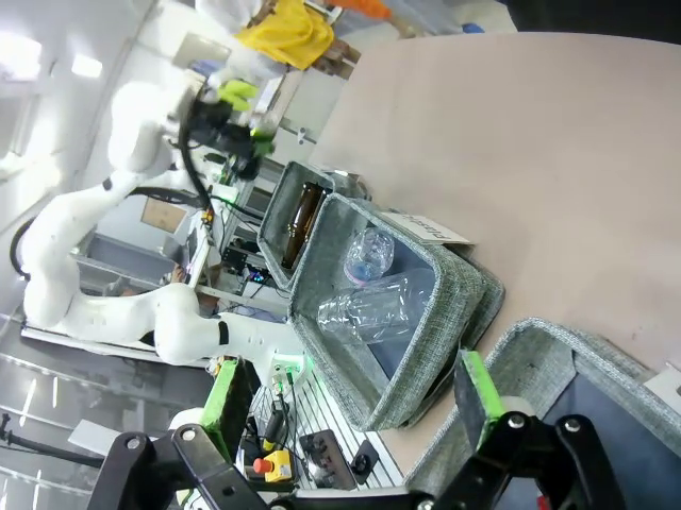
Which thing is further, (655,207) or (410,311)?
(410,311)

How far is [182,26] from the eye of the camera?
3.94m

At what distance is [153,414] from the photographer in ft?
10.70

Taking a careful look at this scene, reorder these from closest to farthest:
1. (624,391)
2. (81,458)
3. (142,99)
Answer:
(624,391) < (81,458) < (142,99)

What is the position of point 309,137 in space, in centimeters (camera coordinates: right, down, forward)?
(-19.9, -76.8, 229.0)

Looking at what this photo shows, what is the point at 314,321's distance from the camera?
0.63 metres

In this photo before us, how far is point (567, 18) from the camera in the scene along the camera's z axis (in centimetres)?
38.6

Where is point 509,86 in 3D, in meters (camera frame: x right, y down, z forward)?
(0.231, -0.242, 0.460)

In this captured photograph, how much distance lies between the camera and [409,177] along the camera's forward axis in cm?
60.6

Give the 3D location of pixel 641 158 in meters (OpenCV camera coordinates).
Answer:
(0.287, -0.099, 0.282)

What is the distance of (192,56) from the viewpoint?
13.634 ft

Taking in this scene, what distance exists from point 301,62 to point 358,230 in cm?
193.6

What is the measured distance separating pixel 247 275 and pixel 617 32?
2.45 metres

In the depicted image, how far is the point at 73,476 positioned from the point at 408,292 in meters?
3.15

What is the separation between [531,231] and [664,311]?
6.92 inches

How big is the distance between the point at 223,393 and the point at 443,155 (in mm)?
511

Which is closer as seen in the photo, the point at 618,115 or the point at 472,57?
the point at 618,115

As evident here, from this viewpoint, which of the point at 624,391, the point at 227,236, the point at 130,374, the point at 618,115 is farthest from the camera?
the point at 130,374

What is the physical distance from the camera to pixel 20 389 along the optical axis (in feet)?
8.08

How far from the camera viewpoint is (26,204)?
2.76 metres

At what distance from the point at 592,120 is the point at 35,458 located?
3.54 meters

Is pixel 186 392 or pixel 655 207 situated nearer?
pixel 655 207

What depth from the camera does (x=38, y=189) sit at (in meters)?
2.96
